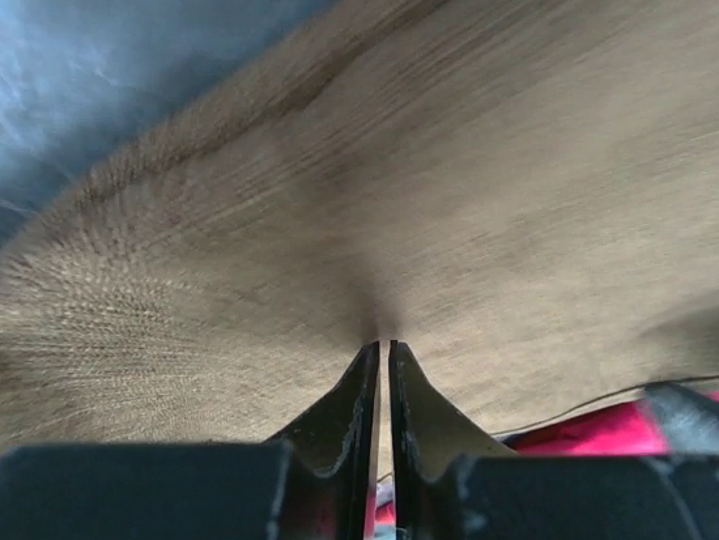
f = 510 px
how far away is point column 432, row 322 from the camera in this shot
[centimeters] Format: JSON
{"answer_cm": 14.6}

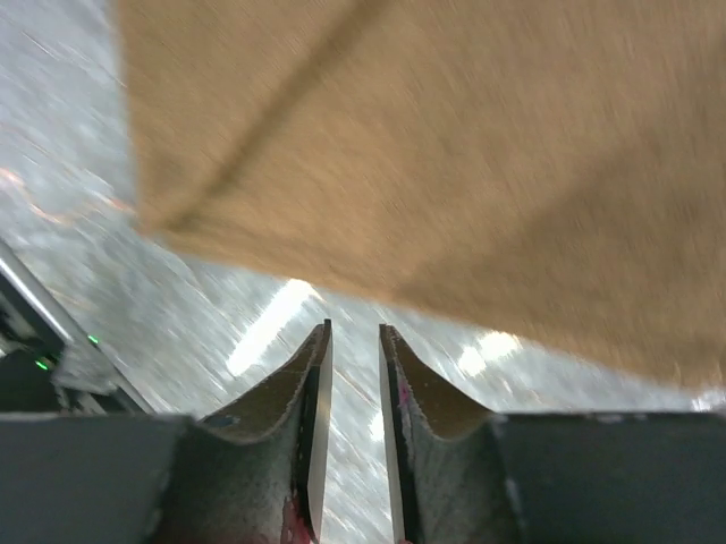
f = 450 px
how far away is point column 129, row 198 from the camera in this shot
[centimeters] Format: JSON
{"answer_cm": 23.9}

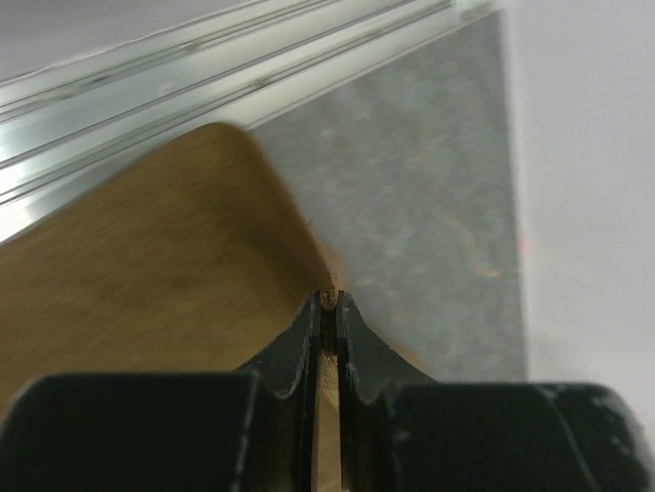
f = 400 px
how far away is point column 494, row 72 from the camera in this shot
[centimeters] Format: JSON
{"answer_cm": 47.2}

